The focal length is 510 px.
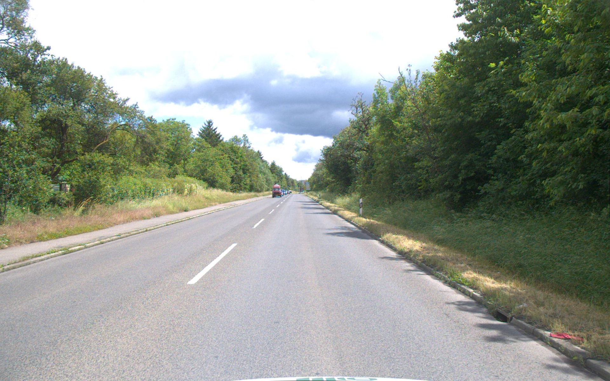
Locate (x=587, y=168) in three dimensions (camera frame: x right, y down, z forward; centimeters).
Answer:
(660, -42, 1219)

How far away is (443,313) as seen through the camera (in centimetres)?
650

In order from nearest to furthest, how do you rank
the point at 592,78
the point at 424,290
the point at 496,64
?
1. the point at 424,290
2. the point at 592,78
3. the point at 496,64

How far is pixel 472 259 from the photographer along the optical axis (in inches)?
438

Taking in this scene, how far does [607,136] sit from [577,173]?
1.77 m

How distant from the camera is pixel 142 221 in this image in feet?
85.6

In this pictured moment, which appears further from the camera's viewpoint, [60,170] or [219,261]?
[60,170]

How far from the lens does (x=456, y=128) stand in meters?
19.0

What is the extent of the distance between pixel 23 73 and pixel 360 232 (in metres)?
18.1

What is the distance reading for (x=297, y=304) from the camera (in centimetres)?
693

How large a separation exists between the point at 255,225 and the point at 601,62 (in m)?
14.1

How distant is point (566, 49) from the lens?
10.6 meters

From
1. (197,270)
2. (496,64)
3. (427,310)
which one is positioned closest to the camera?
(427,310)

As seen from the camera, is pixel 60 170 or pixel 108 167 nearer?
pixel 108 167

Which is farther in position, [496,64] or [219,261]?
[496,64]

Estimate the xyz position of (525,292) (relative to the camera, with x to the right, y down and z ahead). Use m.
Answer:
(2.94, 1.36, 6.98)

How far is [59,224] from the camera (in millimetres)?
17821

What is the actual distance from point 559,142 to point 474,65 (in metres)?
5.81

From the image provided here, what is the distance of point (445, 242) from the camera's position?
14886 millimetres

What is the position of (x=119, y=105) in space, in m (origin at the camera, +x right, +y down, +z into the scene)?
(-10.47, -4.30, 28.27)

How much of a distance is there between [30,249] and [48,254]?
59.5 inches

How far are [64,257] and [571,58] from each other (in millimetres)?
12365

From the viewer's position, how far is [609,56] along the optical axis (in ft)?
32.5
